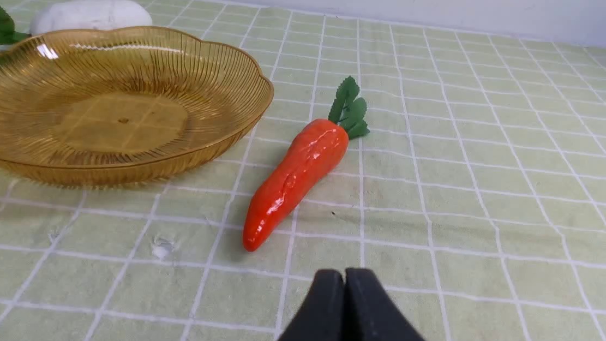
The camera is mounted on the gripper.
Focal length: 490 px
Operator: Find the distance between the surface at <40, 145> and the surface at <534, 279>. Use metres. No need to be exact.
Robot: 0.38 m
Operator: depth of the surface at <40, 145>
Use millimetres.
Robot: 404 mm
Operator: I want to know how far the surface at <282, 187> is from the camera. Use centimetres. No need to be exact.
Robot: 35 cm
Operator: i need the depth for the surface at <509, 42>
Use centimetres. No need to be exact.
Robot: 72 cm
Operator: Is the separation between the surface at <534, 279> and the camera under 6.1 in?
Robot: no
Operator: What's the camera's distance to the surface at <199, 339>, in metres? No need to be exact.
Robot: 0.27 m
